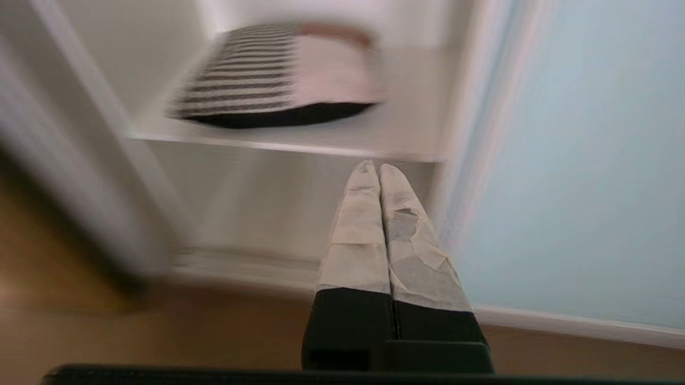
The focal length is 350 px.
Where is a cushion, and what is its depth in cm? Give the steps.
Location: (284, 75)
Endpoints: (190, 79), (371, 69)
Apparent size = sqrt((371 - 190)**2 + (79 - 69)**2) = 181 px
Real size ~ 38.3 cm
Depth = focal length * real size / apparent size = 350 * 38.3 / 181 = 74.1 cm
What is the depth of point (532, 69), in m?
0.429
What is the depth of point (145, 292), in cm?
105.0
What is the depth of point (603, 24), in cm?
38.8
